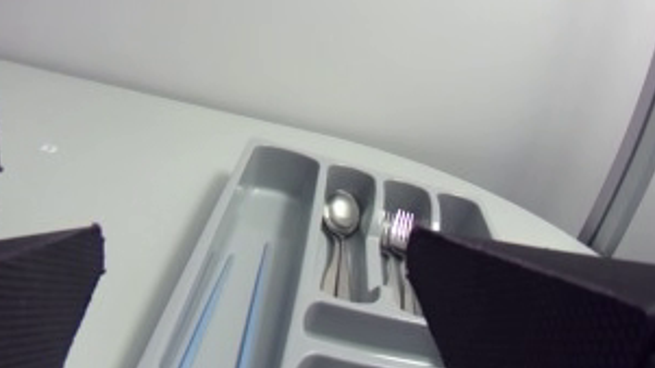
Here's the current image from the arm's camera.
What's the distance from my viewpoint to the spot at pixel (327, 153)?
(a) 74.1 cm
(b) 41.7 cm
a
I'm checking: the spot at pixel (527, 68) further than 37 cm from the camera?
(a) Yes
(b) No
a
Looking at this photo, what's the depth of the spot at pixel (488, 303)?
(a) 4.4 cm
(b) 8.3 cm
b
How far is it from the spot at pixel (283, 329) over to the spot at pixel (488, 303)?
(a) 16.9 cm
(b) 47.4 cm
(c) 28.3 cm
c
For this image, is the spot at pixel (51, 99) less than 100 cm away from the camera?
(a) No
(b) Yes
b
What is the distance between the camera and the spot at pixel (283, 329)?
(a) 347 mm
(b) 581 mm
a
